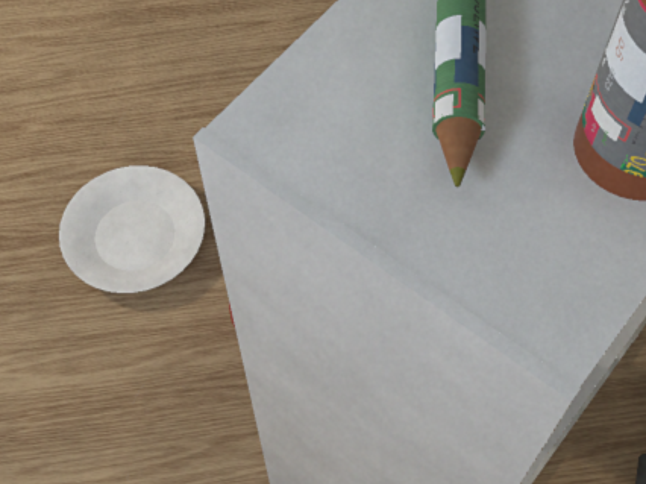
Checking point (577,267) against point (188,204), the one with less depth is point (577,267).
Relative to the camera, the marker near (460,43) sits at a depth of 14 inches.
Checking point (146,223) against point (614,290), the farther from the camera turns out to be point (146,223).
